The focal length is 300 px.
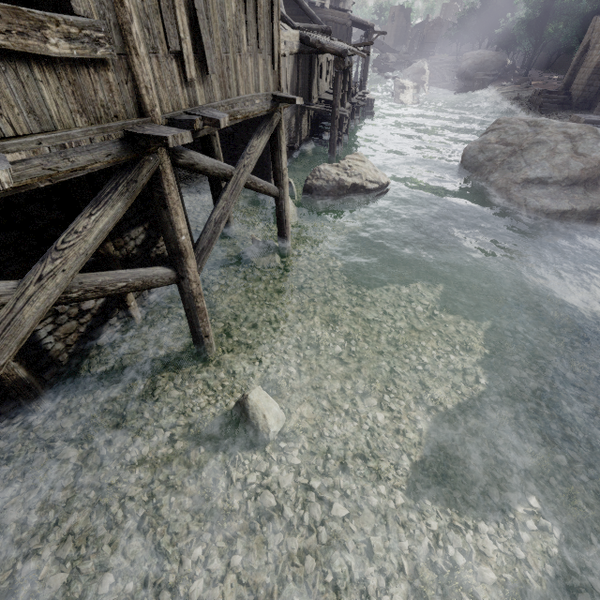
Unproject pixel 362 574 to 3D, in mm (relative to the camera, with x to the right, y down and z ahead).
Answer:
(886, 3899, 4266)

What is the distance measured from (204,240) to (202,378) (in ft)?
9.62

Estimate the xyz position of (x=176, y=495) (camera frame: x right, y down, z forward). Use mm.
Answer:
(-1982, 3143, 4824)

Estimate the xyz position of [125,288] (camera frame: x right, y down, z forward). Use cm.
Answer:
(-254, -17, 436)

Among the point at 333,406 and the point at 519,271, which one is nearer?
the point at 333,406

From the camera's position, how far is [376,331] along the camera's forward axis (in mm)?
7938

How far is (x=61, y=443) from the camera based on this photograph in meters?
5.21

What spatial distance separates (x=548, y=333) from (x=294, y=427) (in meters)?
7.41

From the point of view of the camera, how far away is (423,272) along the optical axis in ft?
33.3

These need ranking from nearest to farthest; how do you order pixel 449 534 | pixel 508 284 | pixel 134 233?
1. pixel 449 534
2. pixel 134 233
3. pixel 508 284

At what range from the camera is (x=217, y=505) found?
4.77 metres

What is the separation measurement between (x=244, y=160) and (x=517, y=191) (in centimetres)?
1249

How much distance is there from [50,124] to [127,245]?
4.07 meters

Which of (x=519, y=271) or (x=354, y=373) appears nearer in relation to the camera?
(x=354, y=373)

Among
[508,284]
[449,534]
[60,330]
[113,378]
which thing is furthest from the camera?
[508,284]

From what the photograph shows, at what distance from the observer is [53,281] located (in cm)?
327

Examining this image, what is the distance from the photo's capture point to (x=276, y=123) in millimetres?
7496

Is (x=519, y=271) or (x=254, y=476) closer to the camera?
(x=254, y=476)

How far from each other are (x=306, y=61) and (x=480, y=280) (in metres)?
14.8

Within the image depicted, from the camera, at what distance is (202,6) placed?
435 cm

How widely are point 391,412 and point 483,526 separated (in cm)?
216

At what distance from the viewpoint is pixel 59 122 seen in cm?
305

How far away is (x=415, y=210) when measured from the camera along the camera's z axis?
13.9 meters
